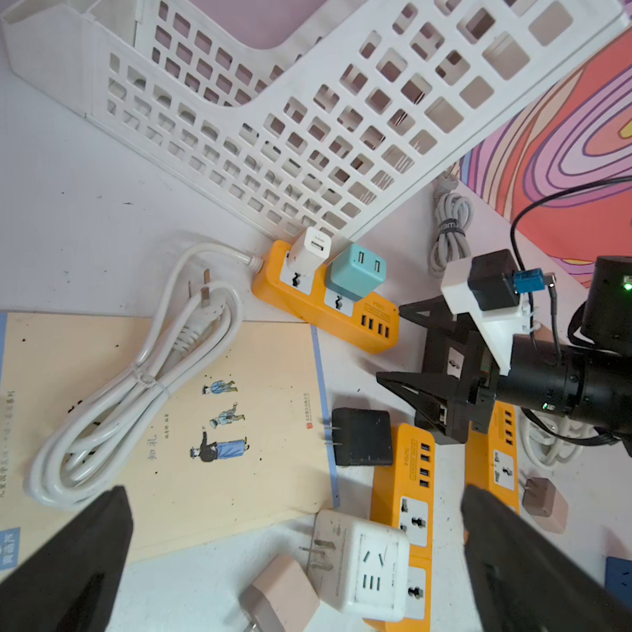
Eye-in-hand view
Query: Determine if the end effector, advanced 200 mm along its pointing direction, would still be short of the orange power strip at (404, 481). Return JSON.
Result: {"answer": false}
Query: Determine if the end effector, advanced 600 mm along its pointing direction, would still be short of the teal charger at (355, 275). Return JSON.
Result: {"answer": false}
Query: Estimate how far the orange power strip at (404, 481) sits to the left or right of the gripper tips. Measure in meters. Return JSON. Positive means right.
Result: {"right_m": 0.104}
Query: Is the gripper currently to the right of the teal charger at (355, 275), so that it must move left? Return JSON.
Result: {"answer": false}
